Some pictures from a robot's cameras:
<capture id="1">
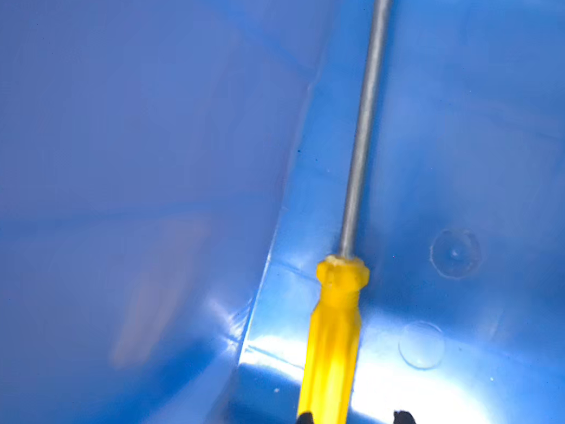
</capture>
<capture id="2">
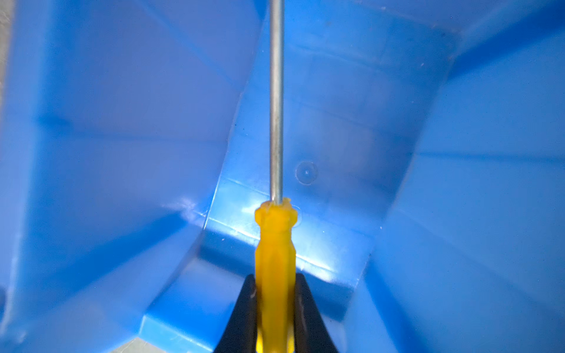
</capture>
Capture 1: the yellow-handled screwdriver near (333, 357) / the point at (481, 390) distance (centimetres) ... 5.3
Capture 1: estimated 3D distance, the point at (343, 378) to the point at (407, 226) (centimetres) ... 5.2
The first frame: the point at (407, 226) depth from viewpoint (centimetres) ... 11.8
